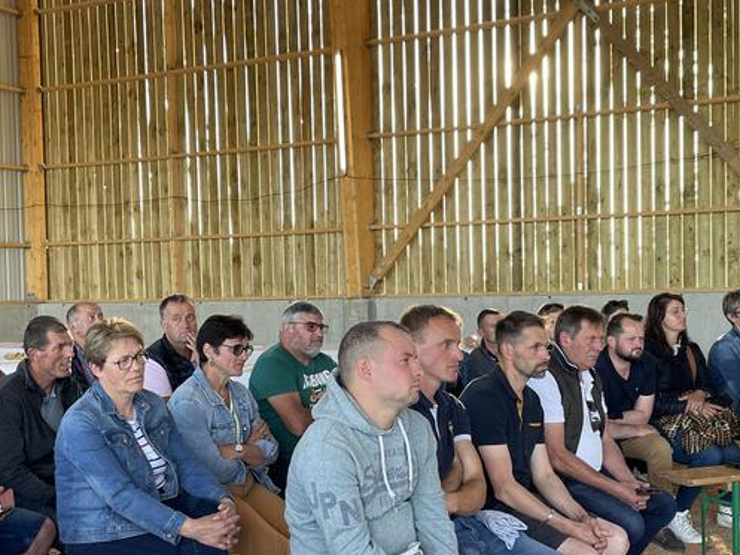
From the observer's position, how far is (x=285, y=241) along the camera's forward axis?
15.1m

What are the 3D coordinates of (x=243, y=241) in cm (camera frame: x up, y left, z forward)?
(53, 190, 1550)

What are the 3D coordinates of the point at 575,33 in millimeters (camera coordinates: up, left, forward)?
(3066, -2584, 12829)

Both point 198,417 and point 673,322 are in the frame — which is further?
point 673,322

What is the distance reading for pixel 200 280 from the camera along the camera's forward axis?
51.9 feet

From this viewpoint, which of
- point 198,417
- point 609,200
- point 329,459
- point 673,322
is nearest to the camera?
point 329,459

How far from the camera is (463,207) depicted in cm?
1364

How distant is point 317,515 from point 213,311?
12.7 metres

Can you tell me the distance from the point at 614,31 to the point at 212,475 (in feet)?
31.8

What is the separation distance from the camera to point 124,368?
3.95 m

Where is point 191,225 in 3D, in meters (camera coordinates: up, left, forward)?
(0.80, 2.76, 15.95)

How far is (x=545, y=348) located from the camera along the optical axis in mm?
4197

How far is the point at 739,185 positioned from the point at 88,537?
986 cm

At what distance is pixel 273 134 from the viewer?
15118 millimetres

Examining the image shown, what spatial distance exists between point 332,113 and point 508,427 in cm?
1079

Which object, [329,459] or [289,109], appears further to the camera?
[289,109]

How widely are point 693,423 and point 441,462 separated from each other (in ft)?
8.21

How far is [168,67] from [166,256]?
2903mm

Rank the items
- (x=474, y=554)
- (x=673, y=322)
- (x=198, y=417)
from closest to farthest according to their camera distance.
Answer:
(x=474, y=554)
(x=198, y=417)
(x=673, y=322)

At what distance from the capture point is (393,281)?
1409 cm

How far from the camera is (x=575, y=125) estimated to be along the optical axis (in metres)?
12.9

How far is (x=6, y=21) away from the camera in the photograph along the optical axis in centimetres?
1709
